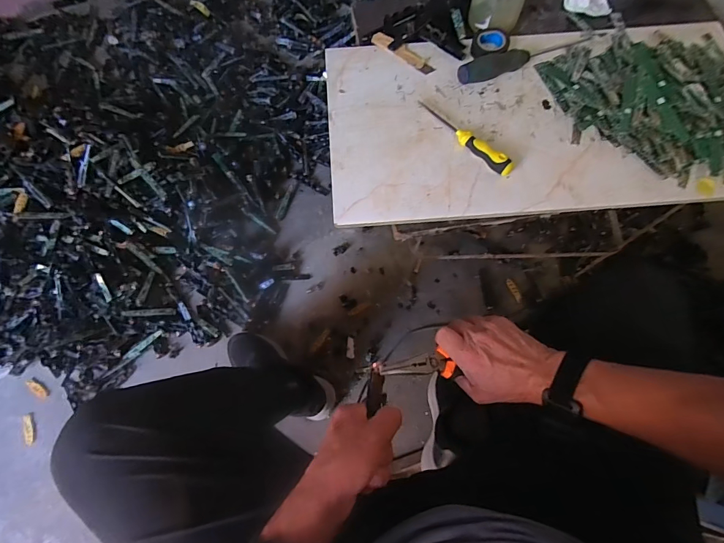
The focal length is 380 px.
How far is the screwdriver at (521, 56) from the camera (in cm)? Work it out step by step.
Opposite edges: (457, 79), (594, 34)
Real size across the line of sight ≈ 21.2 cm
Apparent size = √((594 − 457)² + (79 − 34)²) = 144 px
Depth = focal length × real size ÷ apparent size = 380 × 21.2 ÷ 144 = 55.9 cm
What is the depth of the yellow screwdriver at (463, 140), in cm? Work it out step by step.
Opposite edges: (418, 103), (512, 170)
Real size across the line of sight ≈ 15.3 cm
Apparent size = √((512 − 418)² + (170 − 103)²) = 115 px
Depth = focal length × real size ÷ apparent size = 380 × 15.3 ÷ 115 = 50.6 cm
